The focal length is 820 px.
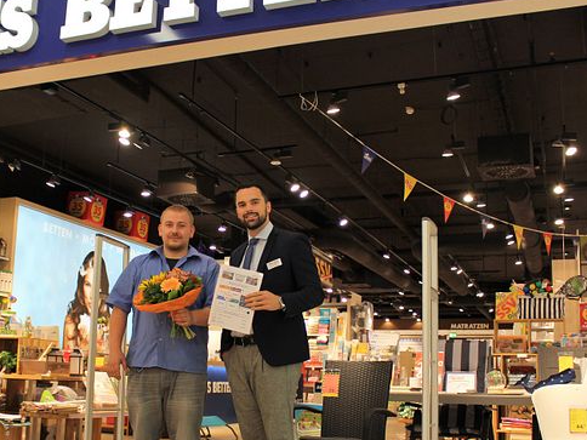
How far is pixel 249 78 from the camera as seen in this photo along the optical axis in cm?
857

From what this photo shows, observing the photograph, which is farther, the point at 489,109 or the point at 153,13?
the point at 489,109

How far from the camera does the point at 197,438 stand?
355 cm

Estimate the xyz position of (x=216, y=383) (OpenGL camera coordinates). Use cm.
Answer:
(-75, -160, -794)

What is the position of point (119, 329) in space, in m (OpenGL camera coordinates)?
(-0.81, -0.51, -3.74)

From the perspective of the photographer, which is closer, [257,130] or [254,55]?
[254,55]

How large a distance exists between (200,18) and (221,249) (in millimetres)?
15417

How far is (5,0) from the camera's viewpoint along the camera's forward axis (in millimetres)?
4768

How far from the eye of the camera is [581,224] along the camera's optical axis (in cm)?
1825

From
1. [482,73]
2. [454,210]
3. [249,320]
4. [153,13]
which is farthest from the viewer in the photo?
[454,210]

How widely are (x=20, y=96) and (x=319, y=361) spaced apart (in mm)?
5330

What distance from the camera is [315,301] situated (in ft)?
11.7

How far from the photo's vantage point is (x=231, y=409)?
25.9ft

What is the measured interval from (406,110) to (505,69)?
5.12 feet

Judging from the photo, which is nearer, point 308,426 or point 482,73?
point 308,426

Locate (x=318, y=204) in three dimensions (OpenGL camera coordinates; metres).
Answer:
(0.48, 0.31, -16.15)

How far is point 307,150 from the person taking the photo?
12896 millimetres

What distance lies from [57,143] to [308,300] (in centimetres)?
974

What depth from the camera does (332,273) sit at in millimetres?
23420

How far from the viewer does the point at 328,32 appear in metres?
4.18

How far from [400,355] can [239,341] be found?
2.48 meters

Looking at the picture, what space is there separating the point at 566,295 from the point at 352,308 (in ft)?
15.7

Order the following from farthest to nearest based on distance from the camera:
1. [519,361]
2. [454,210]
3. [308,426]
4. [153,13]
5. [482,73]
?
[454,210] > [519,361] > [482,73] > [308,426] > [153,13]
